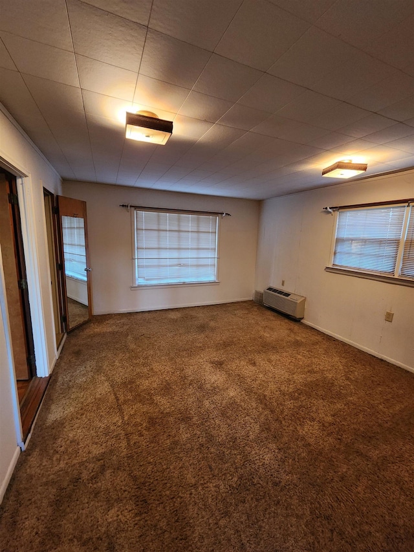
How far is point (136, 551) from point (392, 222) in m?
3.93

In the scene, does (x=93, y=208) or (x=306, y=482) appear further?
(x=93, y=208)

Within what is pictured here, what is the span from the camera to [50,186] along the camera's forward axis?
3066 millimetres

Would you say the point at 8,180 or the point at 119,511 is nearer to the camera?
the point at 119,511

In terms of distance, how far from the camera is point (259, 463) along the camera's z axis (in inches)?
62.5

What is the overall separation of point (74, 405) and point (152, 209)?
3.49m

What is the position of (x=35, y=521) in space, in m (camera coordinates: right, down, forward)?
(-0.92, 1.32, 1.22)

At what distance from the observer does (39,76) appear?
1.33m

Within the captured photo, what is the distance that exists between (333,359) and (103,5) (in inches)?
146

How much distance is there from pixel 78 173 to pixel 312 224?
13.1ft

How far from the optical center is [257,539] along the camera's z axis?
1.18m

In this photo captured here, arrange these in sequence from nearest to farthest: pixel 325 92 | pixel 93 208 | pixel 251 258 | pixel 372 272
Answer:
pixel 325 92
pixel 372 272
pixel 93 208
pixel 251 258

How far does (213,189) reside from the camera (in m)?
4.36

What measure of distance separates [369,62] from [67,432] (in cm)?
308

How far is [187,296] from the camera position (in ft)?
16.8

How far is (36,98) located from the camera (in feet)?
5.08

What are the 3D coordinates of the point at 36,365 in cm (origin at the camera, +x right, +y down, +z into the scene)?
(-185, 97, 246)

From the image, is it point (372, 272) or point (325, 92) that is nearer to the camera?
point (325, 92)

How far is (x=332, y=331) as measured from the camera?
3.81 m

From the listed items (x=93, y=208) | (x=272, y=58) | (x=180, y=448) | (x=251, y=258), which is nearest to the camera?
(x=272, y=58)

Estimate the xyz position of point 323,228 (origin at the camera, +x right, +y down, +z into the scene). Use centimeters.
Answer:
(200, -82, 391)

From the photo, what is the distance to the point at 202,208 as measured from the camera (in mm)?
4941

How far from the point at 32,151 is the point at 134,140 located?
1.07 m
